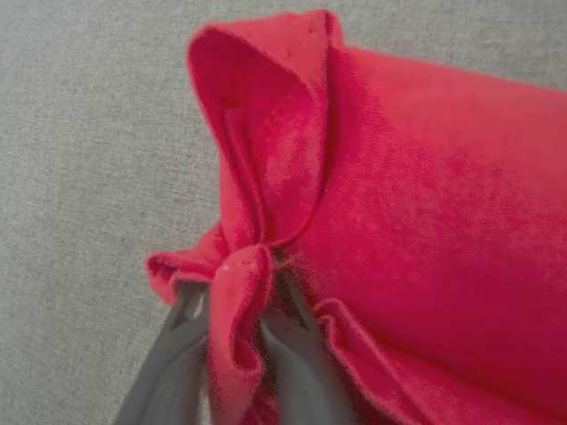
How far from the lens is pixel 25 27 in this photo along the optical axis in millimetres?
255

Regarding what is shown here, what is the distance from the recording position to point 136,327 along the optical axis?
0.491 feet

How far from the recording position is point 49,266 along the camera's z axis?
17.8 cm

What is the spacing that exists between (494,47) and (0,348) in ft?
0.705

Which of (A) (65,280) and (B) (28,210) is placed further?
(B) (28,210)

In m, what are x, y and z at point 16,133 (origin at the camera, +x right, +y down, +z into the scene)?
(-0.135, -0.040, 0.219)

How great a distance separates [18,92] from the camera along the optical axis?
23.1 centimetres

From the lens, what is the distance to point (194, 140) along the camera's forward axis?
0.164 m

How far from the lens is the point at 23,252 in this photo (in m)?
0.188

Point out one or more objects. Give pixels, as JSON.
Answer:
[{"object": "garment", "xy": [534, 252]}]

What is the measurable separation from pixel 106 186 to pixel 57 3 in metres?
0.139

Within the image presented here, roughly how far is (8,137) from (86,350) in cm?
13.0

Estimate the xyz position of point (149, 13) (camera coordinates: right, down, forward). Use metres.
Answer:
(-0.061, -0.090, 0.204)

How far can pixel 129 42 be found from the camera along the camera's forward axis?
202mm

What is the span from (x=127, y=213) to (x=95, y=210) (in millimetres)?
18

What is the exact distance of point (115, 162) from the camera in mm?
179

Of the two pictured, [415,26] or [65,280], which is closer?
[415,26]

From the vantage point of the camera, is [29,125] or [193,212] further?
[29,125]
